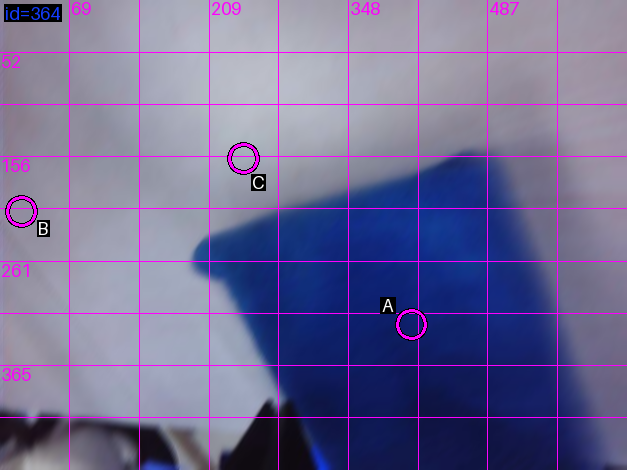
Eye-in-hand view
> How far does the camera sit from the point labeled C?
0.204m
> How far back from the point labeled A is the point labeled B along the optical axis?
0.223m
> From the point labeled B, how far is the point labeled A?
0.372m
